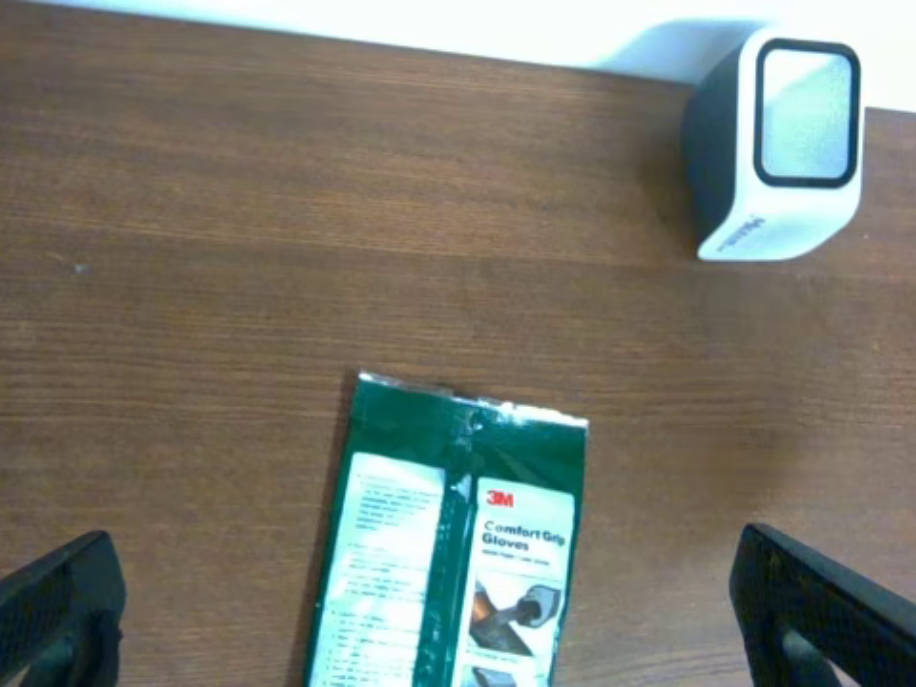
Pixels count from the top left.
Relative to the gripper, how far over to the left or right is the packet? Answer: Right by 1.4 centimeters.
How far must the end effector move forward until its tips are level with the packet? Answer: 19.6 centimeters.
